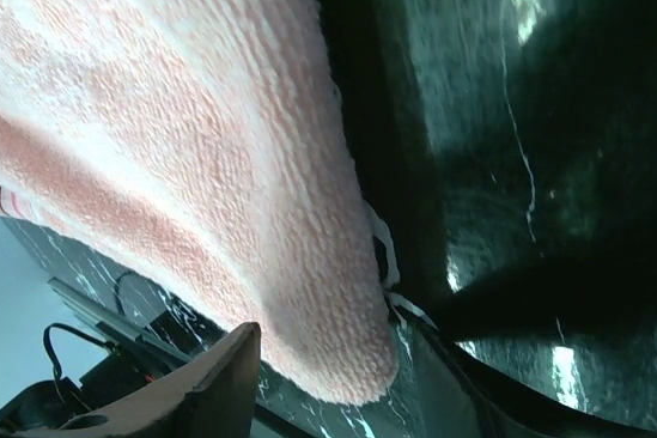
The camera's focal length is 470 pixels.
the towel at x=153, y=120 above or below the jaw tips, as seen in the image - above
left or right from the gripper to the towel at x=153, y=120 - left
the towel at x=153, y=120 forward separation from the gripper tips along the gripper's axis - 4.3 cm
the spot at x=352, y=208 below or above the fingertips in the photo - above
